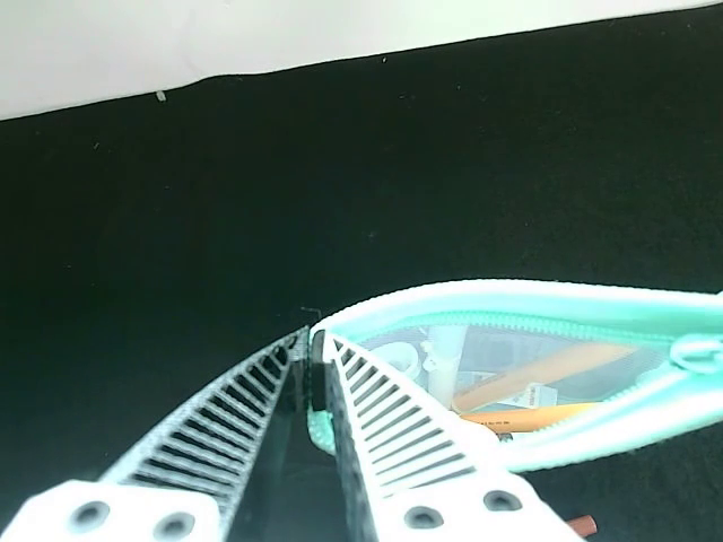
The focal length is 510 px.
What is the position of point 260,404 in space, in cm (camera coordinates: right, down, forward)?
(-2.1, 2.7, 10.6)

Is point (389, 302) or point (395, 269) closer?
point (389, 302)

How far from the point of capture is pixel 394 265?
0.886 ft

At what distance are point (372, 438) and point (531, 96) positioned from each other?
23.3 centimetres

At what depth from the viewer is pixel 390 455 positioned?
0.091 metres

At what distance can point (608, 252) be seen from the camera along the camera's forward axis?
0.869 ft

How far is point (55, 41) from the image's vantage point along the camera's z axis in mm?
287

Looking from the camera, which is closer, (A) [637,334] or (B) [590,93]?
(A) [637,334]

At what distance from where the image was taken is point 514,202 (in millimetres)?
269

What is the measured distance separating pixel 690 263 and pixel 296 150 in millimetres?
213

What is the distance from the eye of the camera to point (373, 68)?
0.909 feet

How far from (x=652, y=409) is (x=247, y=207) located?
20.9cm

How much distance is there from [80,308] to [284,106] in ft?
0.509

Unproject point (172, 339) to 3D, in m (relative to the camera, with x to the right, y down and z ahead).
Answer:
(-0.101, 0.035, 0.272)

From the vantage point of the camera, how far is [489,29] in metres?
0.274

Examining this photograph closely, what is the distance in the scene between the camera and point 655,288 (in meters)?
0.262

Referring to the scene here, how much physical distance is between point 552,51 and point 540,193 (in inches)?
3.00

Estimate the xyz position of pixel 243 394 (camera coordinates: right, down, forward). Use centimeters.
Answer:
(-2.5, 2.6, 10.8)

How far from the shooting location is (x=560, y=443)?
0.146m

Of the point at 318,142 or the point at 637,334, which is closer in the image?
the point at 637,334

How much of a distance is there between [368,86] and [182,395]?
193 mm
